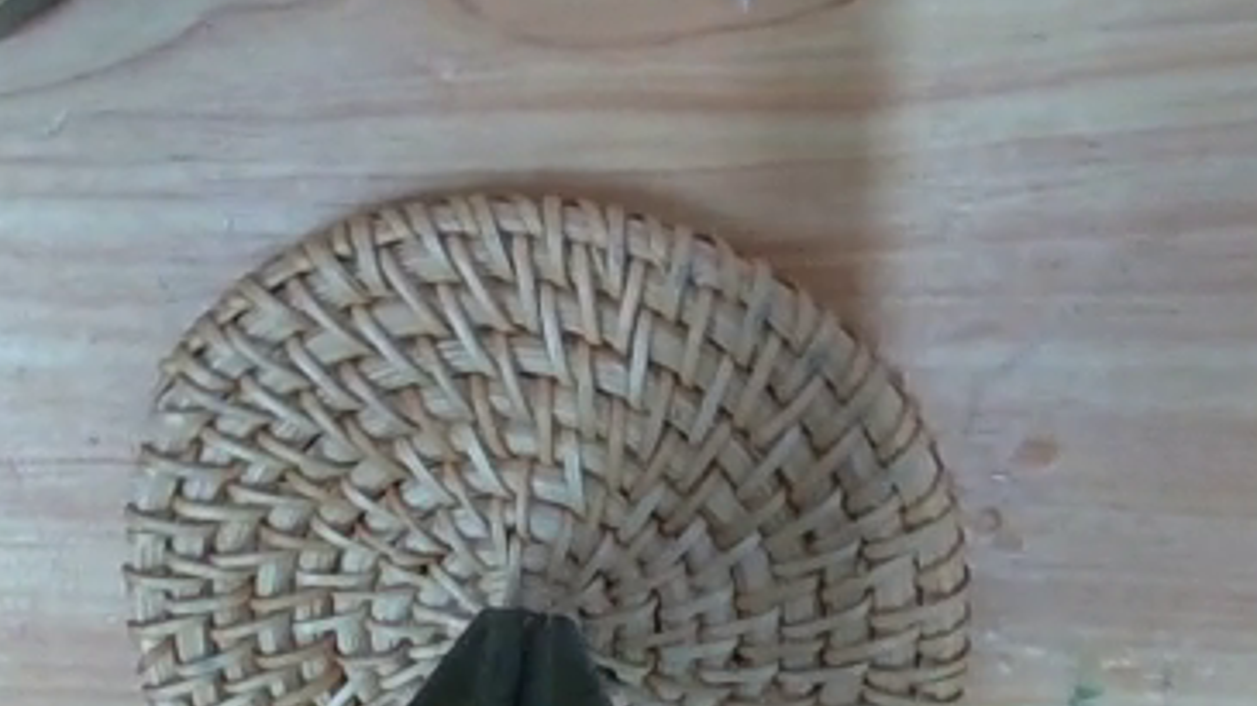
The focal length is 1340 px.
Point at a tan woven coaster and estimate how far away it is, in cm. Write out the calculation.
Location: (549, 404)
Edge pixels: (137, 495), (961, 552)
Apparent size = sqrt((961 - 137)**2 + (552 - 495)**2) = 826 px
Actual size ~ 9.3 cm
Distance = focal length * actual size / apparent size = 1340 * 9.3 / 826 = 15.1 cm
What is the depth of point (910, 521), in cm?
14.4
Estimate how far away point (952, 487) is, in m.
0.146
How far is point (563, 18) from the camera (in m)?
0.133
